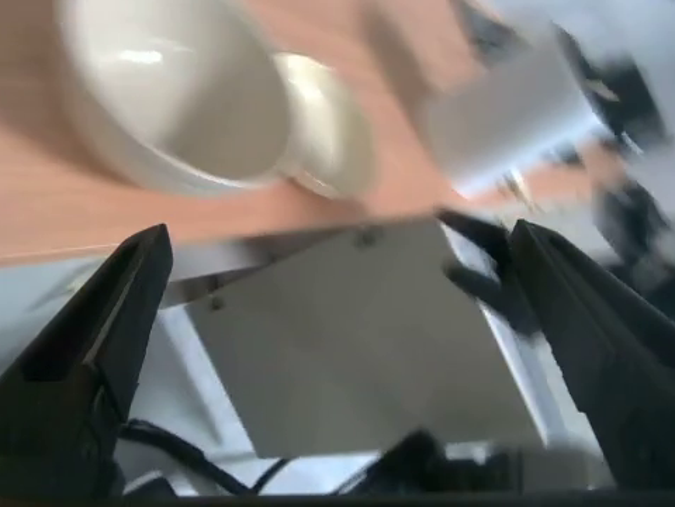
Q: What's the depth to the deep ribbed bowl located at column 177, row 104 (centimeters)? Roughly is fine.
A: From where the picture was taken, the deep ribbed bowl located at column 177, row 104 is about 29 cm away.
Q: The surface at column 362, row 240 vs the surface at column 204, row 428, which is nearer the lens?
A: Measured from the camera, the closer of the surface at column 362, row 240 and the surface at column 204, row 428 is the surface at column 362, row 240.
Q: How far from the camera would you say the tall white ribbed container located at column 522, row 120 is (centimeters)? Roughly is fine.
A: The estimated depth of the tall white ribbed container located at column 522, row 120 from the camera is 56 cm.
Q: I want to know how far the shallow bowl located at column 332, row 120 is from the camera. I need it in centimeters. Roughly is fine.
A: The shallow bowl located at column 332, row 120 lies at roughly 44 cm from the camera.
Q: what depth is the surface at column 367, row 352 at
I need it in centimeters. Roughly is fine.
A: The distance from the camera to the surface at column 367, row 352 is 78 cm.
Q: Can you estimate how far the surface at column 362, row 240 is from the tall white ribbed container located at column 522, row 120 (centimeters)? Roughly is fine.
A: Measured point to point, the tall white ribbed container located at column 522, row 120 and the surface at column 362, row 240 are 28 cm apart.
